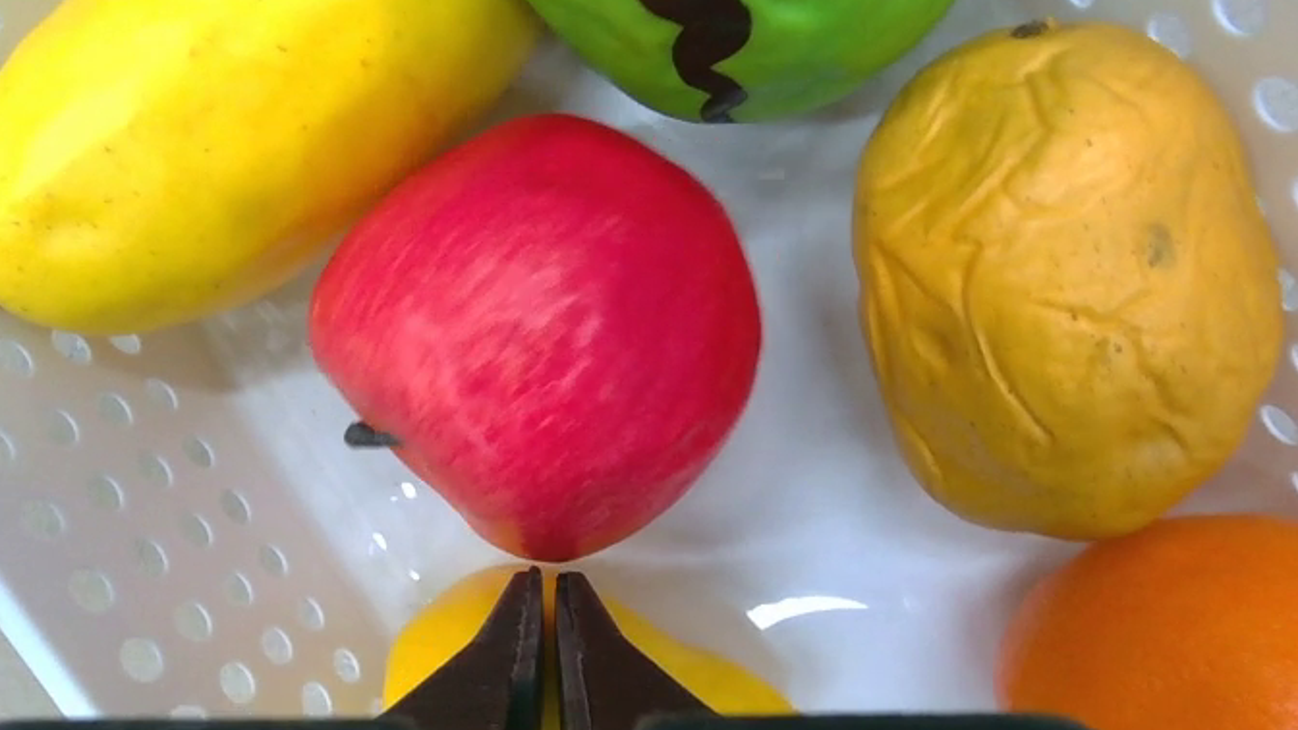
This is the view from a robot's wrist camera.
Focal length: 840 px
Prompt: In a mirrored, selfie-style preview of this shot, which way from the red fruit at (536, 313) is the yellow fruit at (1065, 255): left or right?
A) right
B) left
Response: B) left

Prompt: Suppose a calibration error shifted a marker from the yellow fruit at (1065, 255) to the red fruit at (536, 313). In which direction is the shift, left or right?
A) right
B) left
Response: B) left

